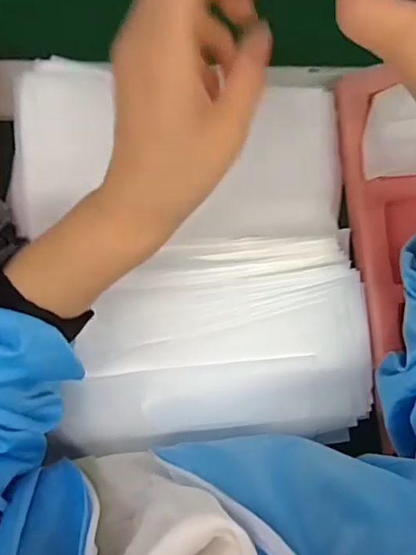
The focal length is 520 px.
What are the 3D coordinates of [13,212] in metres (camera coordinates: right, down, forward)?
(-0.145, -0.047, 0.405)

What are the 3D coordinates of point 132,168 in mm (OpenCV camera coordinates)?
(-38, -55, 280)

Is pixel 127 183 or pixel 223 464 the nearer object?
pixel 127 183

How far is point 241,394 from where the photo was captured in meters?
0.411

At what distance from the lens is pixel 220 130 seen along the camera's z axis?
268 mm

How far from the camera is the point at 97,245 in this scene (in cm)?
29.3

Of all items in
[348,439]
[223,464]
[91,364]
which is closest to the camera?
[223,464]

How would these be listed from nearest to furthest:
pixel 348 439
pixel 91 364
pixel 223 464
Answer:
1. pixel 223 464
2. pixel 91 364
3. pixel 348 439

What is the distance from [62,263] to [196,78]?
12.2 centimetres

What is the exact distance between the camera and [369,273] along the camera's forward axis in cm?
40.9

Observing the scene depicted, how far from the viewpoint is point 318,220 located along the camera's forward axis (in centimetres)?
42.5

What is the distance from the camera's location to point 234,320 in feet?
1.350

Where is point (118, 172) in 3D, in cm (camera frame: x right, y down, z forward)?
(-4.7, -5.4, 28.6)

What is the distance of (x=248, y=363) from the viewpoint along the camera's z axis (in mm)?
412

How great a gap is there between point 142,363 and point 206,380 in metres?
0.052

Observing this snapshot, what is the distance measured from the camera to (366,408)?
1.394ft

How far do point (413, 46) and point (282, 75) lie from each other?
228 mm

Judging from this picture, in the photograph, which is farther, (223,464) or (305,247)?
(305,247)

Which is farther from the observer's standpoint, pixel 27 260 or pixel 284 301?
pixel 284 301

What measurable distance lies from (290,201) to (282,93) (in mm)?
84

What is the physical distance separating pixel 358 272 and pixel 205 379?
0.150 m

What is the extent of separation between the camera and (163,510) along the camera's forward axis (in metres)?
0.249

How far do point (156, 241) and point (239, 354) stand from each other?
156mm
